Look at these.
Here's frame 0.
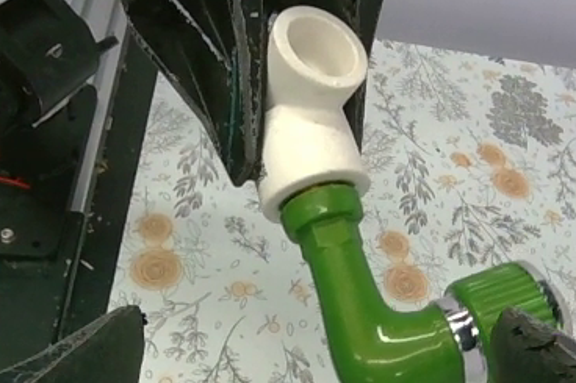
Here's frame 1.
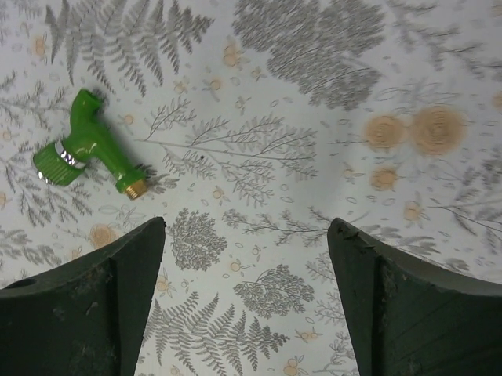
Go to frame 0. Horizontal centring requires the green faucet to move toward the left.
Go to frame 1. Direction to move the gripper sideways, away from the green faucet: right.
